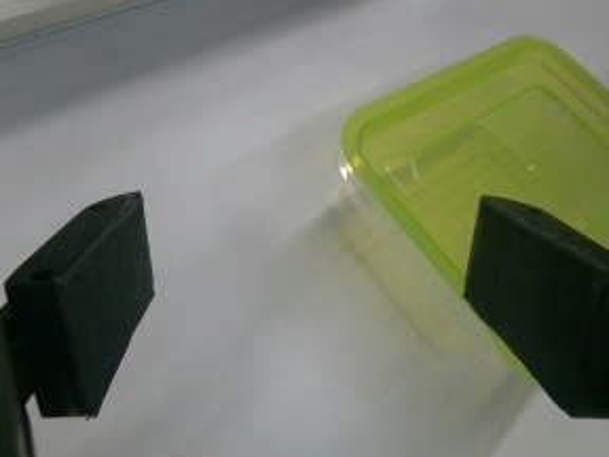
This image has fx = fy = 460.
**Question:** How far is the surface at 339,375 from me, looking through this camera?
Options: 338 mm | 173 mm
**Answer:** 173 mm

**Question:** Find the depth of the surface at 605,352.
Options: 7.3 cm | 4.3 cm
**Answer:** 7.3 cm

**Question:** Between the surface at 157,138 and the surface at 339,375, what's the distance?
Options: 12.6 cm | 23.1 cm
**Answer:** 12.6 cm

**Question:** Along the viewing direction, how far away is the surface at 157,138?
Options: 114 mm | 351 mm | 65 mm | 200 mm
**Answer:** 200 mm

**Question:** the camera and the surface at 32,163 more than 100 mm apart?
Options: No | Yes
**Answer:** Yes

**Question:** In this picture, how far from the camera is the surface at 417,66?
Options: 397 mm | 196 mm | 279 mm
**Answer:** 279 mm

